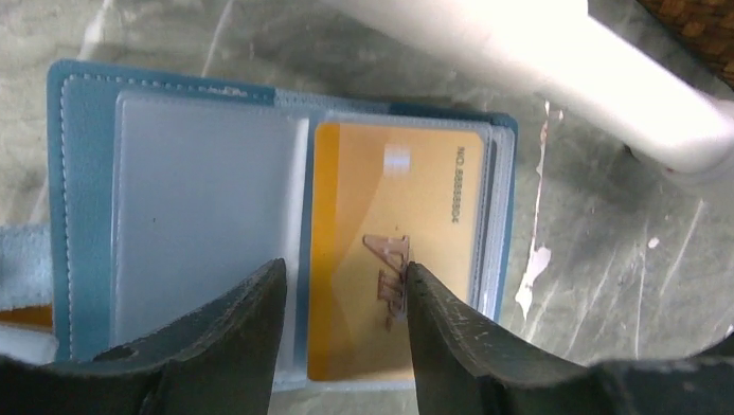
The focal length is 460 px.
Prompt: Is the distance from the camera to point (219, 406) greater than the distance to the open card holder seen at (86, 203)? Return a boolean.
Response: false

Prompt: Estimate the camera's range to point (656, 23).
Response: 21.6 centimeters

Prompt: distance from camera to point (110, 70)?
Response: 12.0 centimeters

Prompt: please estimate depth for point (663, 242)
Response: 24.3 centimeters

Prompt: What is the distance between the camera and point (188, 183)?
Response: 13.0 centimeters

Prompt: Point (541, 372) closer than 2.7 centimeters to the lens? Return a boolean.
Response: false

